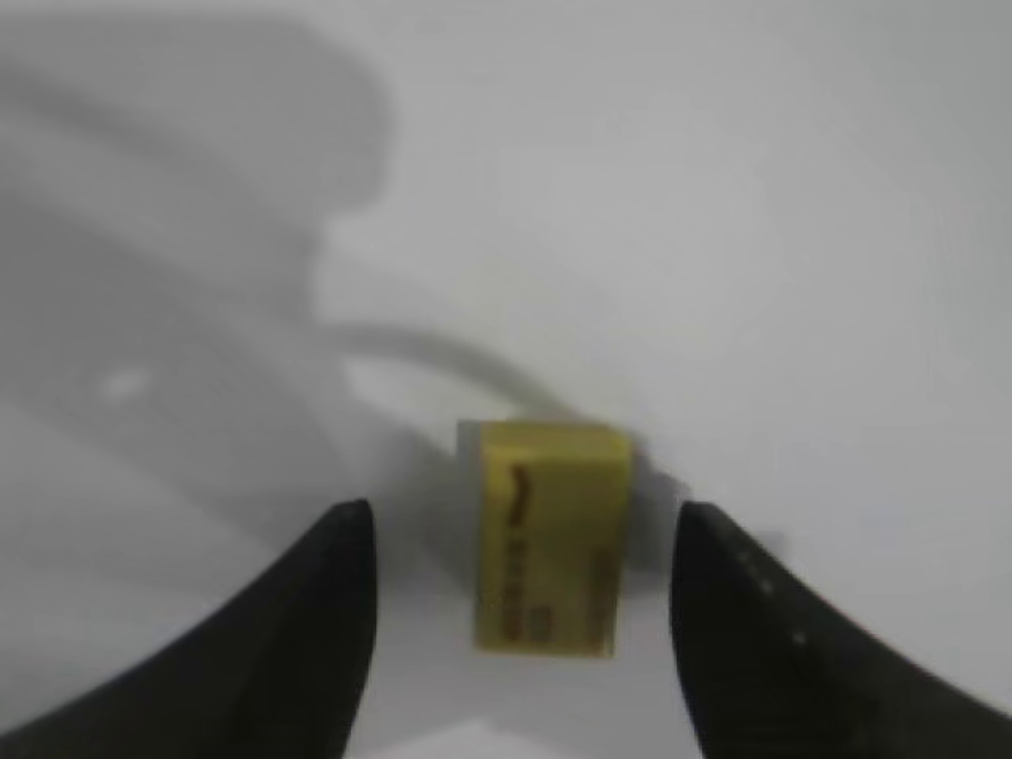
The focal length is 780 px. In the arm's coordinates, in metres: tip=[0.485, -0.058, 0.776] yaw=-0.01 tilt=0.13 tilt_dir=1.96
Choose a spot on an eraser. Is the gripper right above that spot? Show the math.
Eraser: pixel (549, 532)
Spot straight below the gripper: (524, 580)
Error right in the picture: about 0.004 m
Error up in the picture: about 0.011 m
Picture right, in the arm's axes = (cos(yaw), sin(yaw)) = (cos(-0.01), sin(-0.01)) = (1.000, -0.010)
Picture up, in the arm's axes = (-sin(yaw), cos(yaw)) = (0.010, 1.000)
Move = error right * picture right + error up * picture up = 0.004 * (1.000, -0.010) + 0.011 * (0.010, 1.000) = (0.004, 0.011) m
New position = tip + move = (0.485, -0.058) + (0.004, 0.011) = (0.489, -0.047) m
Distance to move = sqrt(0.004^2 + 0.011^2) = 0.012 m
Lined up (within 0.02 m)? 0.012 < 0.02, so yes
